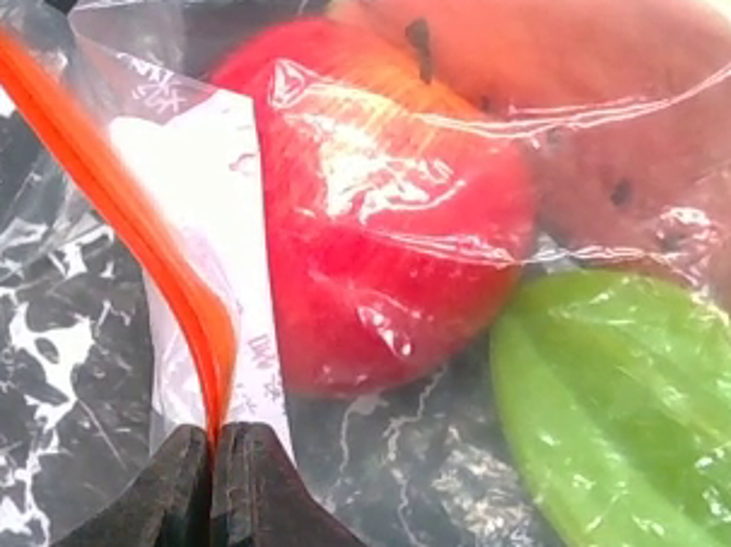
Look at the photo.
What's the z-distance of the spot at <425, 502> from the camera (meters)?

Looks like 0.236 m.

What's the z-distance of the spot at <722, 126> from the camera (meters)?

Looks like 0.226 m.

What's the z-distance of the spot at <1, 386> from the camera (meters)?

Looks like 0.263 m.

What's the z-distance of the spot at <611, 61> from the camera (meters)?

Looks like 0.231 m.

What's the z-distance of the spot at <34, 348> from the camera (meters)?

Looks like 0.264 m.

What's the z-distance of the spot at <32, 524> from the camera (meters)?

Looks like 0.252 m.

